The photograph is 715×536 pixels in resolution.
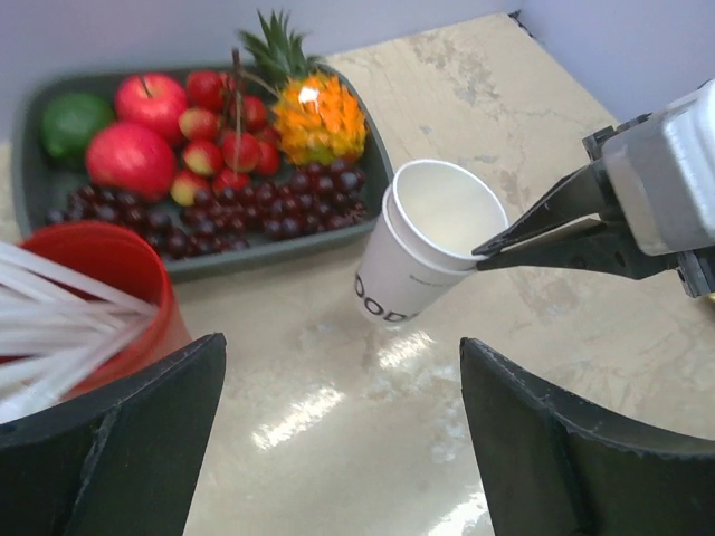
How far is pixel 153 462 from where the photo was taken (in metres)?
0.095

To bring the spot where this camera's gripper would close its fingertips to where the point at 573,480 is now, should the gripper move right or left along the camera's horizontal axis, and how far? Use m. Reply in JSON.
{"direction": "right", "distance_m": 0.042}

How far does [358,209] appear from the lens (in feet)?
1.594

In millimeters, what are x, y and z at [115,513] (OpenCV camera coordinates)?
(-47, 45, 81)

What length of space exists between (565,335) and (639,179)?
0.415m

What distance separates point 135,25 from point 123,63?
45 mm

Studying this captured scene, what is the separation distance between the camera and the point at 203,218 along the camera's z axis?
43.7 cm

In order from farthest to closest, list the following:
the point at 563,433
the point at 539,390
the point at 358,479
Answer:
the point at 358,479
the point at 539,390
the point at 563,433

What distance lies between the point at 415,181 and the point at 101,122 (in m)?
0.333

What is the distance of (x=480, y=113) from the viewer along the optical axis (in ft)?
2.141

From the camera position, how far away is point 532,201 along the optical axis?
59.2 centimetres

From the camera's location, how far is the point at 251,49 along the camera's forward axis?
478 millimetres

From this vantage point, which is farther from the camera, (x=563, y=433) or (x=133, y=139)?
(x=133, y=139)

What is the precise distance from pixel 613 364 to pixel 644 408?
2.15 inches

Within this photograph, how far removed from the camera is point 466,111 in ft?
2.127

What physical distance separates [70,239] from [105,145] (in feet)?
0.502

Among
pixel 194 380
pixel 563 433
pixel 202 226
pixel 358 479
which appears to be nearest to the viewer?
pixel 563 433

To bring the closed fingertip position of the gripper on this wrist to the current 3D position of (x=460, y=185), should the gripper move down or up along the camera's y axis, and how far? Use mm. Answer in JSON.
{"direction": "up", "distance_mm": 89}

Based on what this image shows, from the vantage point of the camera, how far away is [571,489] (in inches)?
2.74

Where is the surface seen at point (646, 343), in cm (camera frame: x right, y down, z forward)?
(34.3, 8.7, 52.5)

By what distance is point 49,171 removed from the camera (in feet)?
1.441

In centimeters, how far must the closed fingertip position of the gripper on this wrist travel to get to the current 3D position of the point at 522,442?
7.2

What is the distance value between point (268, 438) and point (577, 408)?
0.351 m

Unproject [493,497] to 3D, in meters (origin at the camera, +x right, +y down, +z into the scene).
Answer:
(0.032, 0.057, 0.109)

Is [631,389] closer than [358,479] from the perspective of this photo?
No

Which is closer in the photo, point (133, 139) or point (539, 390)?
point (539, 390)

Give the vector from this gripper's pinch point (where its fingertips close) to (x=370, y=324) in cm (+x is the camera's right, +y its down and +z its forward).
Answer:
(1.4, 3.1, 31.1)
